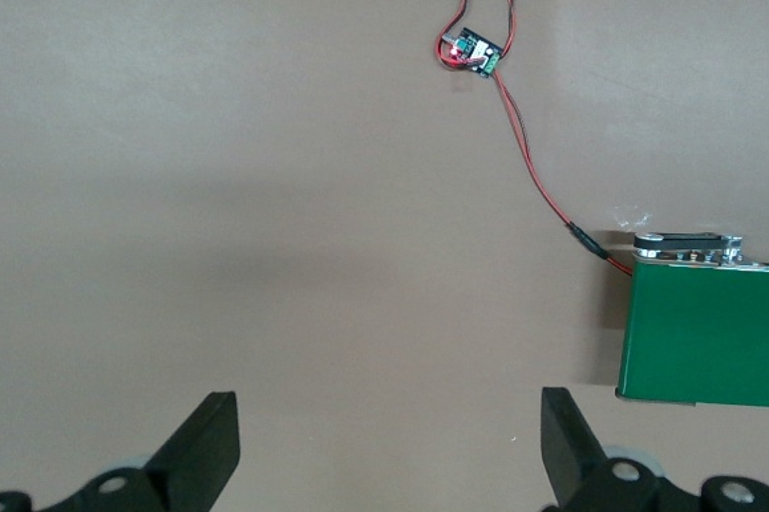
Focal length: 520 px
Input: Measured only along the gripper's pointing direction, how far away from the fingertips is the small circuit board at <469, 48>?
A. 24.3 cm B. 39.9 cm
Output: B
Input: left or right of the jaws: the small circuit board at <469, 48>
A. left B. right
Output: B
